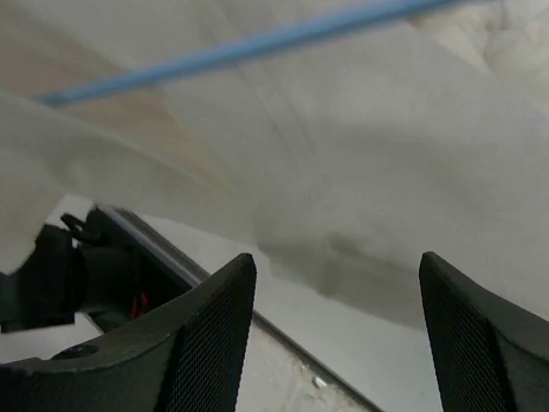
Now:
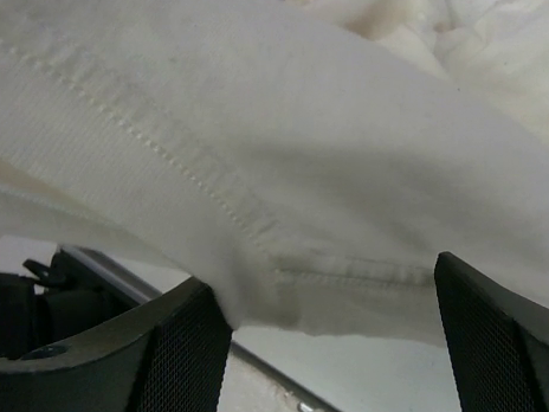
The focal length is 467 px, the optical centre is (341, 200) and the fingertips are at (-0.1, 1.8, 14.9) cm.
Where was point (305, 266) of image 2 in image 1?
[354, 248]
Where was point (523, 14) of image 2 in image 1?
out of view
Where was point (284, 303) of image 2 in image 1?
[327, 277]
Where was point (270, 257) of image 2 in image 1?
[327, 232]
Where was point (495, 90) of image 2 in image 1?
[541, 95]
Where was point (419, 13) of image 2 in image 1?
[473, 11]
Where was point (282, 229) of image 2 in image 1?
[341, 208]
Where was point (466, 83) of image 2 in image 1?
[513, 85]
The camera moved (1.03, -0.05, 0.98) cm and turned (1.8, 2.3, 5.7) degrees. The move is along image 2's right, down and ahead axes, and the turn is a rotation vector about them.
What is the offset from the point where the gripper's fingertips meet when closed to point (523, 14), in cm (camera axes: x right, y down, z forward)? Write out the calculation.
Match in image 1: out of view, so can't triangulate
Depth by eye ~ 23.0 cm
Right of the camera = (x - centre x) * depth / focal length = (523 - 341) * 23.0 / 467 = 9.0 cm
Down from the camera = (y - centre y) * depth / focal length = (14 - 200) * 23.0 / 467 = -9.2 cm
From the fingertips = (right, down, depth) - fingertips = (9.0, -9.2, 23.0) - (-0.1, 1.8, 14.9) = (9.1, -11.0, 8.1) cm
Would closing now pinch that exact spot? no
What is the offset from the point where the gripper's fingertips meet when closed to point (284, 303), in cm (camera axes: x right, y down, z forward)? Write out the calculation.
Match in image 1: (327, 277)
Lens distortion: small
With the camera's turn undone = (327, 277) rotated by (-1.8, -2.3, -5.7) degrees = (317, 294)
Disparity in x = 317 - 284 = 33 px
Pixels from centre = 317 - 341 = -24 px
Depth = (focal length * move right - pixels from centre * move ahead) / disparity = (467 * 1.03 - (-24) * 0.98) / 33 = (481.01 - (-23.52)) / 33 = 504.53 / 33 = 15.3 cm
Right of the camera = (x - centre x) * depth / focal length = (284 - 341) * 15.3 / 467 = -1.9 cm
Down from the camera = (y - centre y) * depth / focal length = (303 - 200) * 15.3 / 467 = 3.4 cm
From the fingertips = (right, down, depth) - fingertips = (-1.9, 3.4, 15.3) - (-0.1, 1.8, 14.9) = (-1.8, 1.6, 0.4) cm
Would closing now pinch that exact spot? maybe
